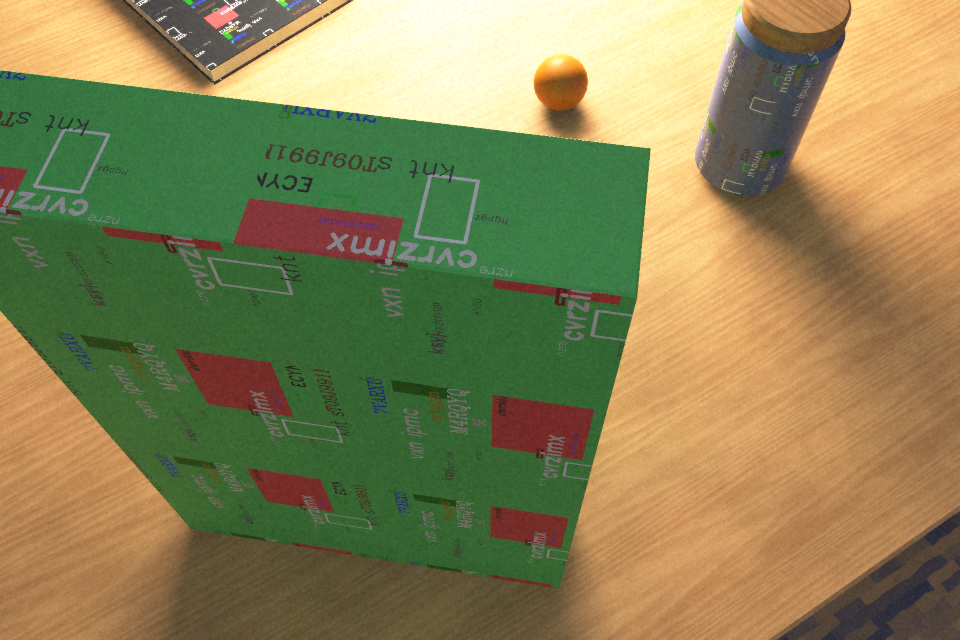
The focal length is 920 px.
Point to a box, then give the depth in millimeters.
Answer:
(327, 312), 281 millimeters

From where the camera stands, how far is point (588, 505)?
53.1cm

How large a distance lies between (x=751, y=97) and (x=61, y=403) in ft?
1.512

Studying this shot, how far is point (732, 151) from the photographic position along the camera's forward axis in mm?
606

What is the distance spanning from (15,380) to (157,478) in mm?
182

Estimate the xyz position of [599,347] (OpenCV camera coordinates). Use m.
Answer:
(0.035, 0.008, 0.273)

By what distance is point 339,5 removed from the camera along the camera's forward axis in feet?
2.435

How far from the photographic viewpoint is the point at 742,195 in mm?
636

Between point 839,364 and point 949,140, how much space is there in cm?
21.6

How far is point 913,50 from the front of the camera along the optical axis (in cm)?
71.5

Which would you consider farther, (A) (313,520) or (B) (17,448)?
(B) (17,448)

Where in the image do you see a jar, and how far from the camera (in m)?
(768, 90), 0.552 m

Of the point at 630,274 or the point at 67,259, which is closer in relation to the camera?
the point at 630,274

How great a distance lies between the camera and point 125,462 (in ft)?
1.790

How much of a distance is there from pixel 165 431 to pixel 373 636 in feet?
0.576

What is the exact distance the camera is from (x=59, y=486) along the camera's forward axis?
0.538 m

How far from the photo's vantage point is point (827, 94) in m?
0.692

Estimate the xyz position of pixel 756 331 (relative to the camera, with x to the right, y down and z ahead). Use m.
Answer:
(0.176, 0.007, 0.589)

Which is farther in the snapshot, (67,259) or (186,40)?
(186,40)
